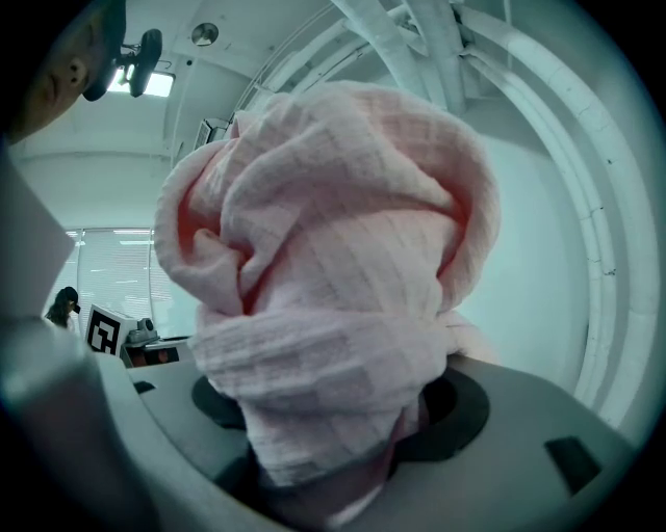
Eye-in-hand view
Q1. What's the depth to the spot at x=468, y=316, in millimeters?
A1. 474

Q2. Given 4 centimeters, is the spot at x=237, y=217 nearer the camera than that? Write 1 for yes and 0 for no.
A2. 0

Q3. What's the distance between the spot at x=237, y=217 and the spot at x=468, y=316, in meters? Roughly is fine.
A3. 0.72

